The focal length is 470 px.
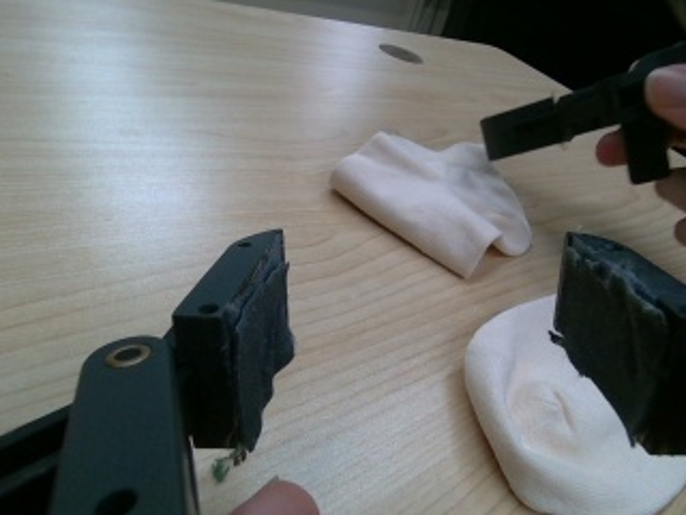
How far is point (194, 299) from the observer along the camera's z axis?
0.248 ft

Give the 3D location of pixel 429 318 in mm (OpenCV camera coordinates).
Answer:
(34, 24, 180)

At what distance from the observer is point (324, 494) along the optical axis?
4.72 inches

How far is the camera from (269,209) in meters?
0.208

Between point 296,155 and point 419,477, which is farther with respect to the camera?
point 296,155

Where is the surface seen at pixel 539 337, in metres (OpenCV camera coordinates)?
(0.079, 0.032, 0.180)

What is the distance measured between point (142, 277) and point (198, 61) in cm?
20.9

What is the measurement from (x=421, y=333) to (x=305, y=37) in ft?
1.138

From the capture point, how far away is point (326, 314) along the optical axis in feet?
0.552

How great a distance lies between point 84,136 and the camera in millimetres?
215

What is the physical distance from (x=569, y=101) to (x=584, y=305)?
159 millimetres

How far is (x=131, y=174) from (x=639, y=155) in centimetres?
22.2

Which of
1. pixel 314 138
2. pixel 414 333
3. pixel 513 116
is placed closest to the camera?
pixel 414 333

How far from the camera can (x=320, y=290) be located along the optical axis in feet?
0.580

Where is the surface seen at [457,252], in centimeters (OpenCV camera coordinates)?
(5.2, -0.2, 20.8)

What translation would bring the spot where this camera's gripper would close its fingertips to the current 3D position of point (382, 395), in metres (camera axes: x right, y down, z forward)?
(-0.005, 0.036, 0.035)

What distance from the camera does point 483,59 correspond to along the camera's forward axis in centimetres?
58.1

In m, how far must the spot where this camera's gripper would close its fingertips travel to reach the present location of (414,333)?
0.064

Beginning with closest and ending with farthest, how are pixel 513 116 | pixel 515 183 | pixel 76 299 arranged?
pixel 76 299 → pixel 513 116 → pixel 515 183

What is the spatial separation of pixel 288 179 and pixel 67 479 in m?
0.192

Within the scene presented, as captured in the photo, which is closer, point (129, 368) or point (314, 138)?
point (129, 368)

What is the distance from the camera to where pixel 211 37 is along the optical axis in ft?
1.168

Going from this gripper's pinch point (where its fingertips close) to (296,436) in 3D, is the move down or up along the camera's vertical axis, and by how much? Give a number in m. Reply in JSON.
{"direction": "down", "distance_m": 0.042}

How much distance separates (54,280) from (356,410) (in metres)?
0.102

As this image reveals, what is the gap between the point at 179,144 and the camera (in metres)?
0.229

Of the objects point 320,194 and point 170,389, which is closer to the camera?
point 170,389

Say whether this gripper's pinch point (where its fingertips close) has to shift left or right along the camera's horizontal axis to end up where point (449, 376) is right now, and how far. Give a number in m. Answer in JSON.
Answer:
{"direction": "right", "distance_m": 0.019}
